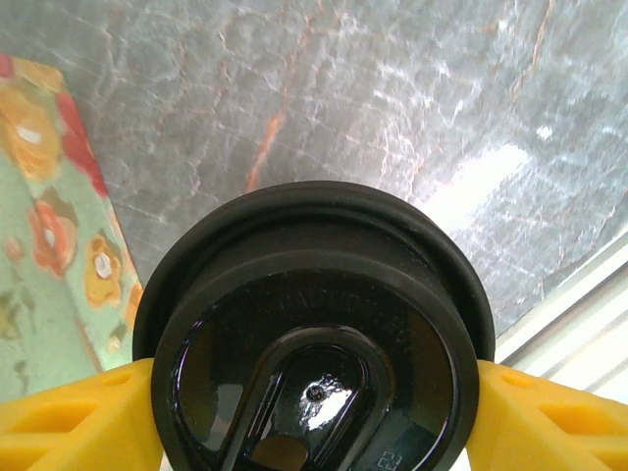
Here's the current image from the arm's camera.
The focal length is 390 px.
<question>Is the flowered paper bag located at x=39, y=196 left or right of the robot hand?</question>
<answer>Left.</answer>
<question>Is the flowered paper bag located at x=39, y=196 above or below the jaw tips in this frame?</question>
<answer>Above.</answer>
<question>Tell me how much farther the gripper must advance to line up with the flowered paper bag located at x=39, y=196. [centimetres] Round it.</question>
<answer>8 centimetres.</answer>
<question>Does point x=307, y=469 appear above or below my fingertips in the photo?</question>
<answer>Below.</answer>
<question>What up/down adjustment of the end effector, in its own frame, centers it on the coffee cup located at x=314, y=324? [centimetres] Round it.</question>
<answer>Up: 2 centimetres.</answer>
